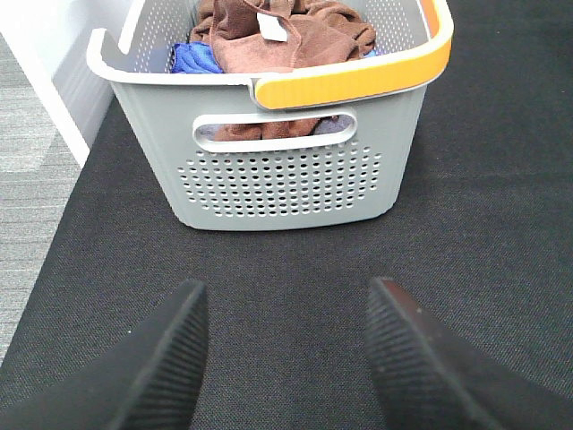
Query: How far from the camera would you say the grey perforated basket near [287, 180] is?
Result: 37.4 cm
Query: Can you tell how far point [397, 224] is from the camera?
Result: 43.8 cm
Query: Which sits closer to the camera, point [278, 245] or the grey floor near [35, 180], in this frame?
Result: point [278, 245]
